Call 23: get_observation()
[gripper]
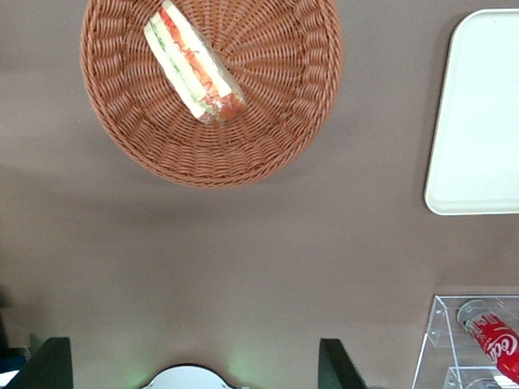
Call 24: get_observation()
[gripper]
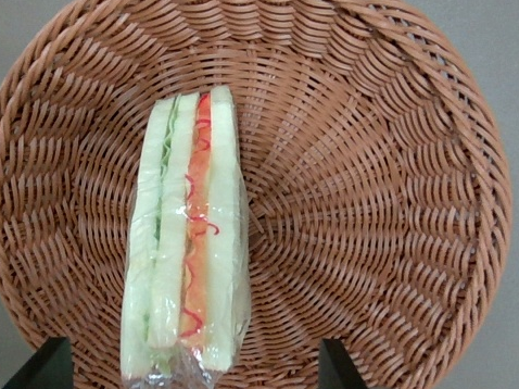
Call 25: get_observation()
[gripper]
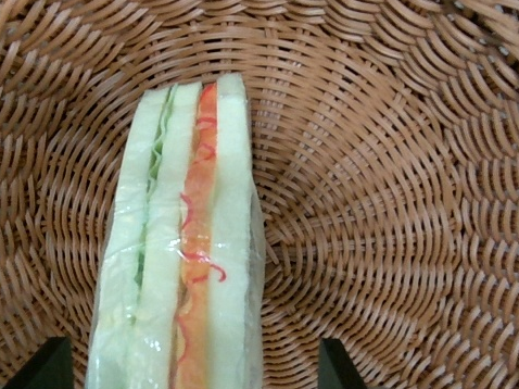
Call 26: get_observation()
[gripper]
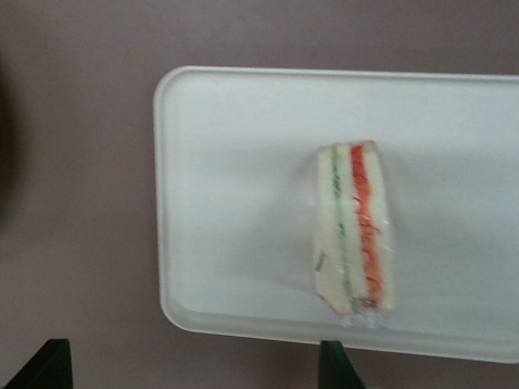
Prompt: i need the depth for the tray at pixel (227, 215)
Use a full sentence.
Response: The camera depth at the tray at pixel (227, 215) is 40.6 cm.

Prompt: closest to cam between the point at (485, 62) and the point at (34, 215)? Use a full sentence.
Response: Between the point at (34, 215) and the point at (485, 62), the nearer to the camera turns out to be the point at (485, 62).

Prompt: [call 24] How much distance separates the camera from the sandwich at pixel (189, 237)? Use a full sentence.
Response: The picture puts the sandwich at pixel (189, 237) at a depth of 18.9 cm.

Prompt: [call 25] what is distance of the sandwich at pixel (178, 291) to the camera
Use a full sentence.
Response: The picture puts the sandwich at pixel (178, 291) at a depth of 13.1 cm.

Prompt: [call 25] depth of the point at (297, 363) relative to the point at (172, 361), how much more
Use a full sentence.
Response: The camera's distance to the point at (297, 363) is greater than its distance to the point at (172, 361) by 10.9 cm.

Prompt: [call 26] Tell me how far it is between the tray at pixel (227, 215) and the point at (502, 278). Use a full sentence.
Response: Between the tray at pixel (227, 215) and the point at (502, 278), the distance is 26.3 cm.

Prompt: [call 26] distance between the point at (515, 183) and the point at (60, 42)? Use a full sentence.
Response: A straight line from the point at (515, 183) to the point at (60, 42) would be 42.0 cm long.

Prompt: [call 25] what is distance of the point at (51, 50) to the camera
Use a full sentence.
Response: The point at (51, 50) has a depth from the camera of 17.4 cm.

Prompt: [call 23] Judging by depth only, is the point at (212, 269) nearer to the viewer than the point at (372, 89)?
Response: no

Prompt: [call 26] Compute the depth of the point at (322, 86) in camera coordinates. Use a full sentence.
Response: From the lens, the point at (322, 86) is about 36.6 cm away.

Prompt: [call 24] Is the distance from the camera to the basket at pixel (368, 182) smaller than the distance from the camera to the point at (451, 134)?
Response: no

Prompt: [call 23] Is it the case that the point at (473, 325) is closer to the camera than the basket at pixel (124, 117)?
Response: no

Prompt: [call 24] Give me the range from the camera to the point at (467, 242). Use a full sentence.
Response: The camera is separated from the point at (467, 242) by 23.3 cm.

